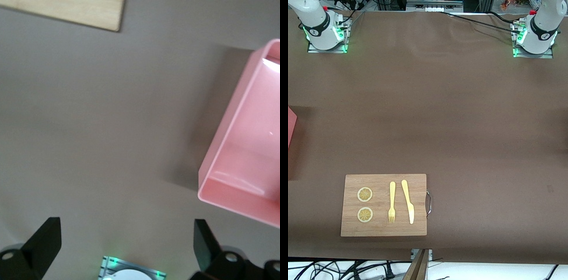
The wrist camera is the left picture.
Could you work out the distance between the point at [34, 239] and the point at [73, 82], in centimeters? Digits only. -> 45.6
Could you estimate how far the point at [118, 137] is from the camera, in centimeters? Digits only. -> 55.1
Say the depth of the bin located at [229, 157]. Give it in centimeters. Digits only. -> 52.5
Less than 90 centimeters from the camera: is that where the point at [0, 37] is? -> Yes
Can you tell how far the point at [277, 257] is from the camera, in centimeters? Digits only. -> 59.1
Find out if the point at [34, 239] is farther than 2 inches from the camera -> Yes
